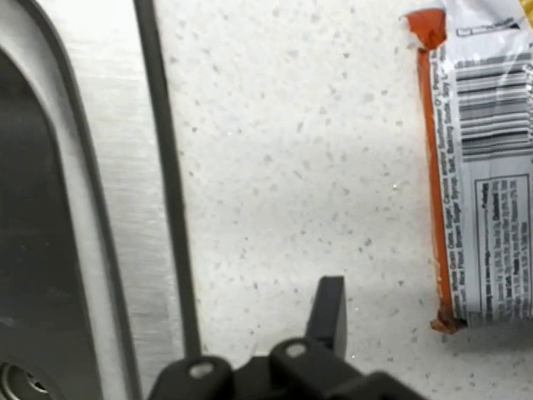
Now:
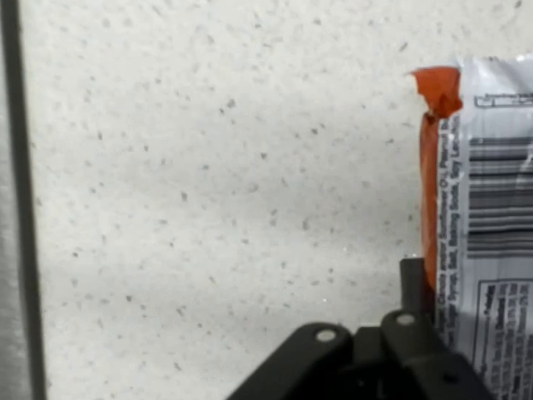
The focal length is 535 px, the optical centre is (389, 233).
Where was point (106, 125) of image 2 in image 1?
[261, 276]
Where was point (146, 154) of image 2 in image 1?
[297, 295]
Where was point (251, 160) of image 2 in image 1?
[390, 288]
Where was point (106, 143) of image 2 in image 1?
[261, 291]
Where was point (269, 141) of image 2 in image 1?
[405, 269]
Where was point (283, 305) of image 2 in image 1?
out of view
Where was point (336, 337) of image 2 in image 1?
on the gripper
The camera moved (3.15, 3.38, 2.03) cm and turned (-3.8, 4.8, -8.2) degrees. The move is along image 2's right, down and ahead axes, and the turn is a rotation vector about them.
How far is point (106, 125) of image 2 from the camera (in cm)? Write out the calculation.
Same point in image 1: (261, 276)
Lens distortion: small
Without the rotation = (261, 276) rotated by (3.8, -4.8, 8.2) degrees = (211, 219)
Disparity in x = 211 − 106 = 105 px
Pixels from centre = 211 − 389 = -178 px
Depth = (focal length × move right − pixels from centre × move ahead) ÷ disparity = (535 × 3.15 − (-178) × 2.03) ÷ 105 = (1685.25 − (-361.34)) ÷ 105 = 2046.59 ÷ 105 = 19.5 cm
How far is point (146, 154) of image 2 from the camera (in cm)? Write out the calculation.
Same point in image 1: (297, 295)
Lens distortion: small
Without the rotation = (297, 295) rotated by (3.8, -4.8, 8.2) degrees = (245, 243)
Disparity in x = 245 − 146 = 99 px
Pixels from centre = 245 − 389 = -144 px
Depth = (focal length × move right − pixels from centre × move ahead) ÷ disparity = (535 × 3.15 − (-144) × 2.03) ÷ 99 = (1685.25 − (-292.32)) ÷ 99 = 1977.57 ÷ 99 = 20.0 cm
